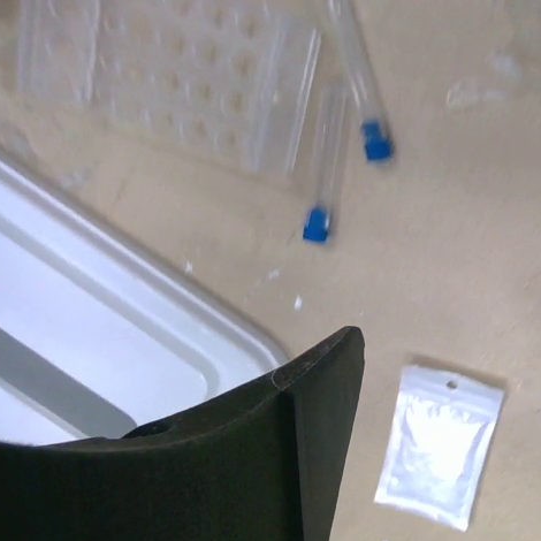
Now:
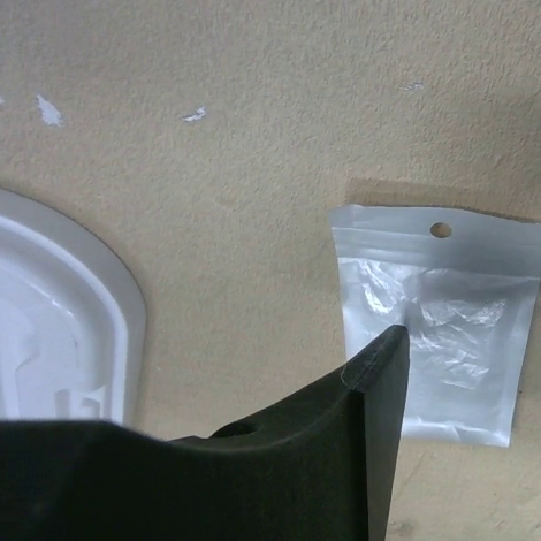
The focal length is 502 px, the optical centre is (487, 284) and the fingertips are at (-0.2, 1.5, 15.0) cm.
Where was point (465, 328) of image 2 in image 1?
[453, 442]
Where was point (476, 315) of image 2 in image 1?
[461, 434]
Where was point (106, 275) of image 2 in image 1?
[279, 361]
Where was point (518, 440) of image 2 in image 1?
[473, 530]
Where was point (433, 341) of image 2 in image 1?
[435, 447]
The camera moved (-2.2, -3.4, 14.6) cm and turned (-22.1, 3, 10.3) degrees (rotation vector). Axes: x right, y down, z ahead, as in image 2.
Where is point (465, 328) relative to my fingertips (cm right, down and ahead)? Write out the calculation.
In image 1: (453, 442)
Lens distortion: small
Without the rotation = (453, 442) rotated by (22.1, -3, -10.3) degrees = (439, 250)
Parallax in y = 250 - 328 = -78 px
Pixels from centre = 250 - 284 = -34 px
Depth = (focal length · move down - pixels from centre · move ahead) / parallax = (502 · (-3.4) - (-34) · 14.6) / (-78) = (-1706.8 - (-496.4)) / (-78) = -1210.4 / (-78) = 15.5 cm
Right of the camera = (x - centre x) · depth / focal length = (465 - 487) · 15.5 / 502 = -0.7 cm
Down from the camera = (y - centre y) · depth / focal length = (328 - 284) · 15.5 / 502 = 1.4 cm
From the fingertips = (right, down, depth) - fingertips = (-0.7, 1.4, 15.5) - (-0.2, 1.5, 15.0) = (-0.5, -0.1, 0.5) cm
Between the fingers? yes
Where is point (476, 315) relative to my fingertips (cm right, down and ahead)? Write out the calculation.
In image 1: (461, 434)
Lens distortion: small
Without the rotation = (461, 434) rotated by (22.1, -3, -10.3) degrees = (445, 242)
Parallax in y = 242 - 315 = -73 px
Pixels from centre = 242 - 284 = -42 px
Depth = (focal length · move down - pixels from centre · move ahead) / parallax = (502 · (-3.4) - (-42) · 14.6) / (-73) = (-1706.8 - (-613.2)) / (-73) = -1093.6 / (-73) = 15.0 cm
Right of the camera = (x - centre x) · depth / focal length = (476 - 487) · 15.0 / 502 = -0.3 cm
Down from the camera = (y - centre y) · depth / focal length = (315 - 284) · 15.0 / 502 = 0.9 cm
From the fingertips = (right, down, depth) - fingertips = (-0.3, 0.9, 15.0) - (-0.2, 1.5, 15.0) = (-0.1, -0.6, 0.0) cm
Between the fingers? maybe
